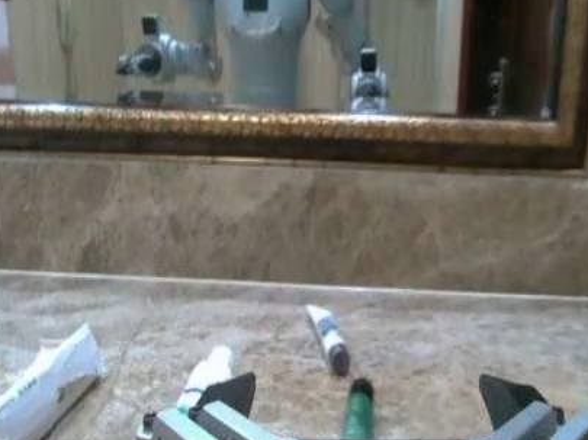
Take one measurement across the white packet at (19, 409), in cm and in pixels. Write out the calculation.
Actual span ≈ 4.6 cm
Opposite edges: (3, 393), (45, 435)
Span in the image = √((45 − 3)² + (435 − 393)²) = 59 px
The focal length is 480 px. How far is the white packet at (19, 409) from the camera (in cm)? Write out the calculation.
Distance from the camera = focal length × actual span / span in the image = 480 × 4.6 / 59 = 37.4 cm
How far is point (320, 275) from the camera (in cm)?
64.3
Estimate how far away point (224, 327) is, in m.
0.55
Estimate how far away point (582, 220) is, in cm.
61.5
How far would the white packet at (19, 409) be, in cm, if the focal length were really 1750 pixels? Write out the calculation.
Distance from the camera = focal length × actual span / span in the image = 1750 × 4.6 / 59 = 136.4 cm
